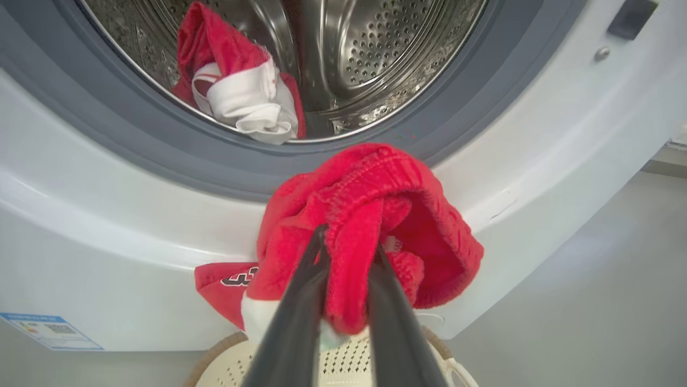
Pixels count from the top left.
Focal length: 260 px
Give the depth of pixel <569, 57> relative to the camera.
175 mm.

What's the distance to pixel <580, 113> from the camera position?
189 mm.

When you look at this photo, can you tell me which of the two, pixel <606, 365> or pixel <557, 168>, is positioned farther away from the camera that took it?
Pixel <606, 365>.

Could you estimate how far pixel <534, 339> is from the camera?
510 mm.

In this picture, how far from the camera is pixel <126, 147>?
211 mm.

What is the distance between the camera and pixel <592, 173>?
209 mm.

